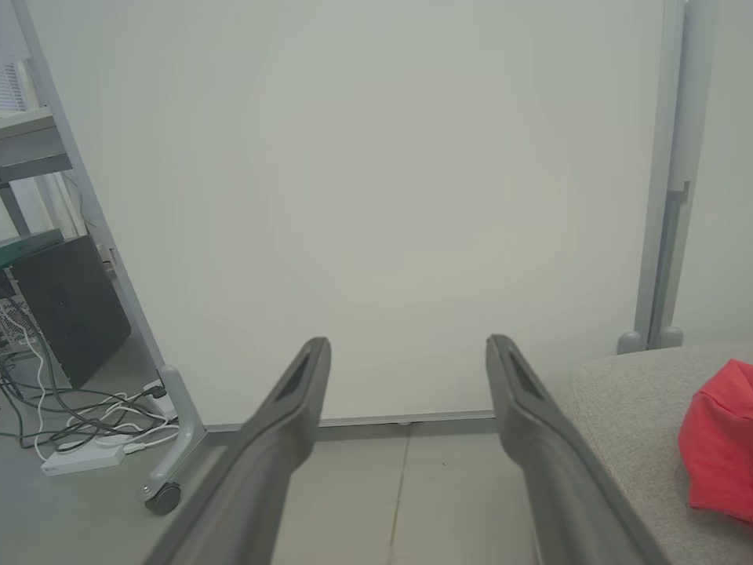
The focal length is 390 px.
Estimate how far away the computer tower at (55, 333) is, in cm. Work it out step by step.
Real size ~ 46.6 cm
Opposite edges: (22, 258), (79, 387)
Size in the image = sqrt((79 - 22)**2 + (387 - 258)**2) = 141 px
Depth = focal length * real size / size in the image = 390 * 46.6 / 141 = 128.9 cm
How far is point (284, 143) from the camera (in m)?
0.634
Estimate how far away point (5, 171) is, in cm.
131.0
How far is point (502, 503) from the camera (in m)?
0.700
